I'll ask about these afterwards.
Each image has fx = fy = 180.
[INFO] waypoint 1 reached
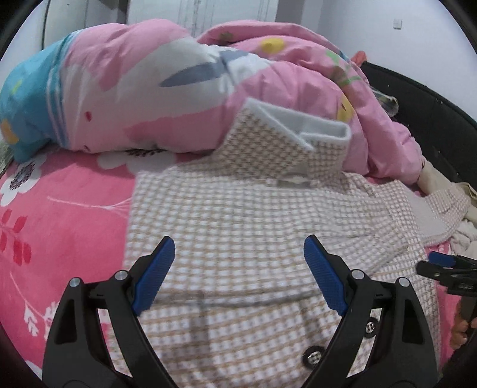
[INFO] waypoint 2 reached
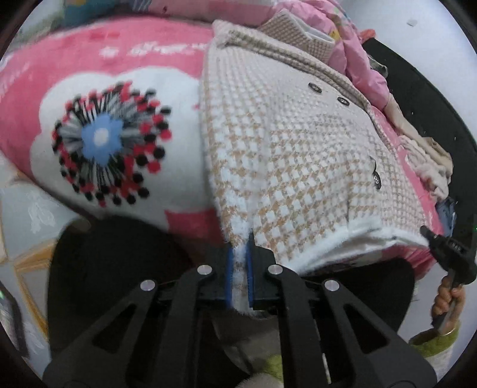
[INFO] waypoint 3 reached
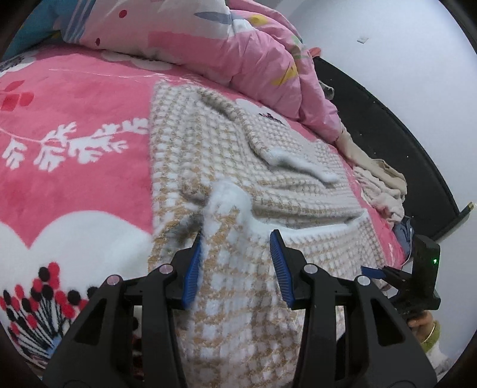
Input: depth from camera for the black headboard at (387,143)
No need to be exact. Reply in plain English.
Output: Somewhere near 757 mm.
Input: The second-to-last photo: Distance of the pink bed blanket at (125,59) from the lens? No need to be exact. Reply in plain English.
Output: It's roughly 155 mm from the lens.
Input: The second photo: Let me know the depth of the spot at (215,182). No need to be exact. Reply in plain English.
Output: Somewhere near 121 mm.
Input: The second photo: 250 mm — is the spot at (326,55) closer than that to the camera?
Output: nope
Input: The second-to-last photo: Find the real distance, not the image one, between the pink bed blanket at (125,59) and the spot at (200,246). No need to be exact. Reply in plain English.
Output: About 250 mm apart.
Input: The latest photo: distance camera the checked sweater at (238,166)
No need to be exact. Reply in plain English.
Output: Roughly 180 mm from the viewpoint.
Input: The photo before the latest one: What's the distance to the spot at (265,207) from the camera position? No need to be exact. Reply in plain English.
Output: Estimated at 128 mm.
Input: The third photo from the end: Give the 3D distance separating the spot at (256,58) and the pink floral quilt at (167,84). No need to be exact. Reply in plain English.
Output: Estimated: 171 mm.
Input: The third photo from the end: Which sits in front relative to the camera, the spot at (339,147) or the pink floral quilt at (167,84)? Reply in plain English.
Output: It looks like the pink floral quilt at (167,84) is nearer.
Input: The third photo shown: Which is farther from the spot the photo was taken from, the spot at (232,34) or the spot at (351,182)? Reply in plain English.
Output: The spot at (351,182) is farther.
